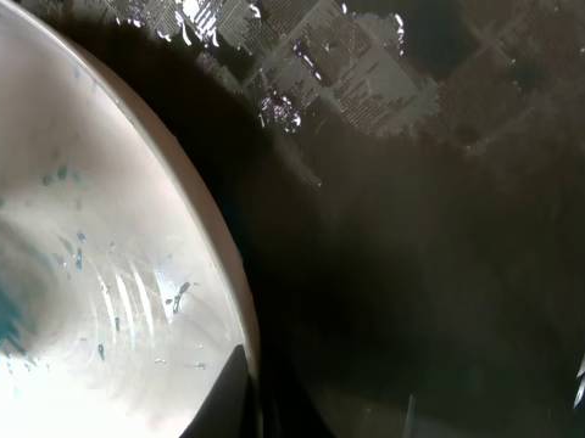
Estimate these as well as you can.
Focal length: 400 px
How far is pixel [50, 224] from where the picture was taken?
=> 4.4 inches.
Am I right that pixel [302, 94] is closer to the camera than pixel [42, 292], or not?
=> Yes.
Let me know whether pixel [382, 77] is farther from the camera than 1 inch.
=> Yes.
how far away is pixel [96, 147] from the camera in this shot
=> 3.8 inches.
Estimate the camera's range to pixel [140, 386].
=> 4.5 inches.
